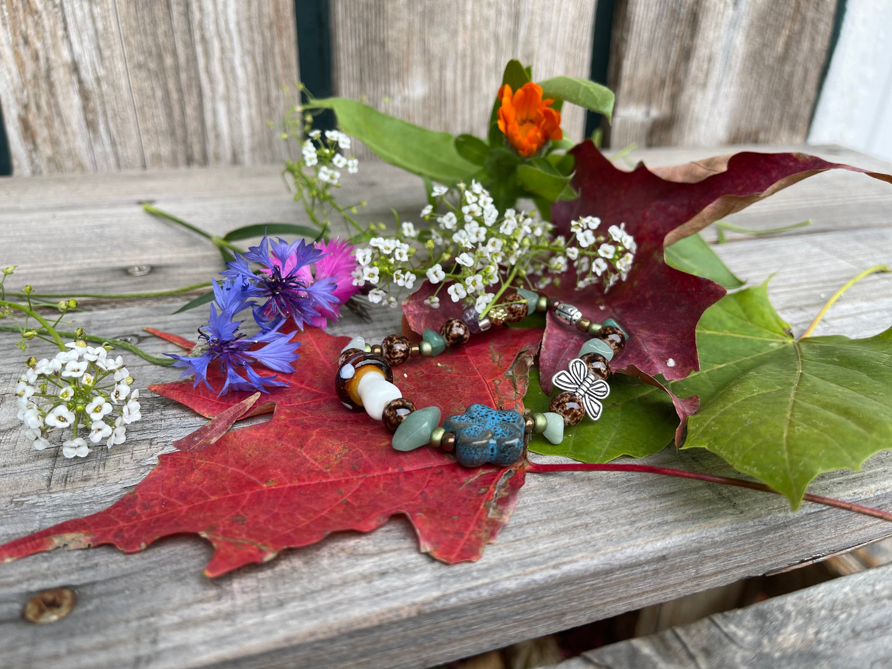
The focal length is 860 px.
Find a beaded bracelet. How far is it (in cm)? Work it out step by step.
Pixel: (479, 420)
Edges: (340, 398), (607, 372)
Apparent size = sqrt((607 - 340)^2 + (398 - 372)^2) = 268 px
Physical size ≈ 6.6 cm
Depth = focal length * physical size / apparent size = 860 * 6.6 / 268 = 21.2 cm
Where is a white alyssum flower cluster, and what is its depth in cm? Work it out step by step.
Pixel: (490, 250)
Edges: (356, 256), (634, 248)
Apparent size = sqrt((634 - 356)^2 + (256 - 248)^2) = 278 px
Physical size ≈ 8.0 cm
Depth = focal length * physical size / apparent size = 860 * 8.0 / 278 = 24.7 cm
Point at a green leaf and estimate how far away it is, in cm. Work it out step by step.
Pixel: (400, 142)
Edges: (313, 101), (470, 174)
Apparent size = sqrt((470 - 313)^2 + (174 - 101)^2) = 173 px
Physical size ≈ 6.2 cm
Depth = focal length * physical size / apparent size = 860 * 6.2 / 173 = 30.8 cm
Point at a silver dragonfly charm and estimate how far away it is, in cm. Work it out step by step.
Pixel: (583, 386)
Edges: (566, 368), (602, 408)
Apparent size = sqrt((602 - 566)^2 + (408 - 368)^2) = 54 px
Physical size ≈ 1.3 cm
Depth = focal length * physical size / apparent size = 860 * 1.3 / 54 = 20.7 cm
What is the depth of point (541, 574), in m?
0.180
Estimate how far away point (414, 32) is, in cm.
37.2
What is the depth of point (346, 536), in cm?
18.4
